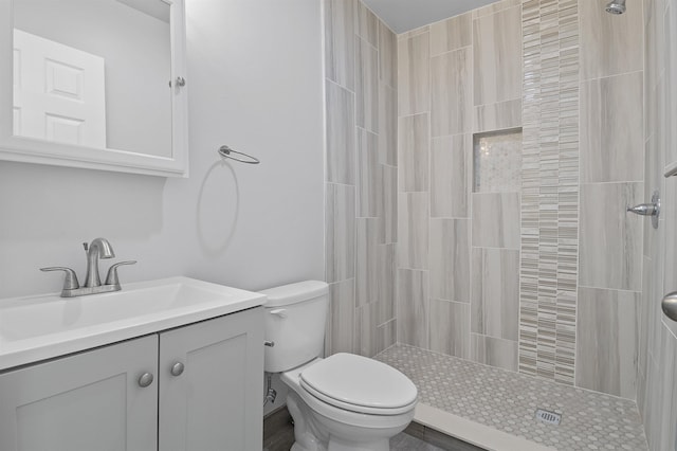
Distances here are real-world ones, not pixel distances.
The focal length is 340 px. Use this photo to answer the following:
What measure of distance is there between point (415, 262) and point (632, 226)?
1302 millimetres

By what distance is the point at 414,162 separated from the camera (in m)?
2.63

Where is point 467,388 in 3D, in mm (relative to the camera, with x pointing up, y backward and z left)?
(-968, -2045, -766)

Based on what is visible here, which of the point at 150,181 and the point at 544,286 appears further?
the point at 544,286

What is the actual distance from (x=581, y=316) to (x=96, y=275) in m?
2.41

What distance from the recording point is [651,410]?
143cm

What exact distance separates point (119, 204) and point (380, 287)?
1.79 metres

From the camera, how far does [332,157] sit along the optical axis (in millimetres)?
2047

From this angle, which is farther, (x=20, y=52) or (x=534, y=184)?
(x=534, y=184)

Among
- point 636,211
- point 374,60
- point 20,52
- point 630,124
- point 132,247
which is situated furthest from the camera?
point 374,60

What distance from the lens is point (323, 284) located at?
5.58 ft

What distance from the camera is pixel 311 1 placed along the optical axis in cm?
192

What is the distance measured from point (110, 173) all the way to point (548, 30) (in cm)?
246

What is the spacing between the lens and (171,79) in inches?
48.7

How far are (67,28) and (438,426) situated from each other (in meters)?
2.12

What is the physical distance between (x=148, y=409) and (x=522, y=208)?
86.9 inches

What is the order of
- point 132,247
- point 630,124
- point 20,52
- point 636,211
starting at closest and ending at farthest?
1. point 20,52
2. point 132,247
3. point 636,211
4. point 630,124

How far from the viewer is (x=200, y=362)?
0.90m

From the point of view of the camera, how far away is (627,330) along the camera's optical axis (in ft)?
6.29

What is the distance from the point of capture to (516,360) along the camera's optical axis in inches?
87.9

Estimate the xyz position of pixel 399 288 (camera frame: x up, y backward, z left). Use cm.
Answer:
(-50, -271, -48)

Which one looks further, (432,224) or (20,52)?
(432,224)

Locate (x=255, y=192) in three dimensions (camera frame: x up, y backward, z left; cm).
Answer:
(16, -162, 39)
